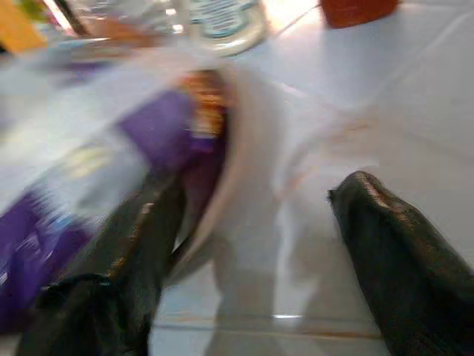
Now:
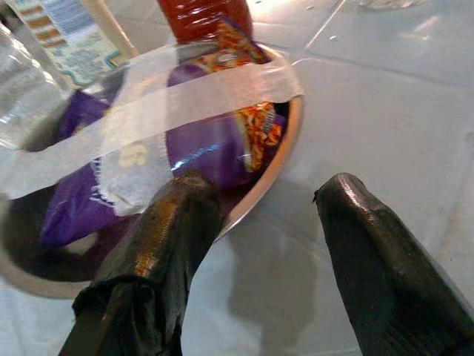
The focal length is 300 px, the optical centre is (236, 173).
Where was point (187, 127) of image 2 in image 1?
moved
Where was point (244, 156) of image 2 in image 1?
moved
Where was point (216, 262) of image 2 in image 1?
hidden
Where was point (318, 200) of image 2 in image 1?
on the gripper
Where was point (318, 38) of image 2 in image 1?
out of view
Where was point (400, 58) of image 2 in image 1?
out of view
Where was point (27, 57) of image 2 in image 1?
out of view
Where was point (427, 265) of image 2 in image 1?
on the gripper
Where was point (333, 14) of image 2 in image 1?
out of view
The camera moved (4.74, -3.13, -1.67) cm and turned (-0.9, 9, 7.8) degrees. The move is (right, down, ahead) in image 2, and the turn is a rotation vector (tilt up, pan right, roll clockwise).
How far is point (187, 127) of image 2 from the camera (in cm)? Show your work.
Match in image 1: it moved, so can't triangulate
Estimated depth ~ 12.0 cm
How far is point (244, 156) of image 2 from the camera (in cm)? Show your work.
Match in image 1: it moved, so can't triangulate
Estimated depth ~ 11.8 cm
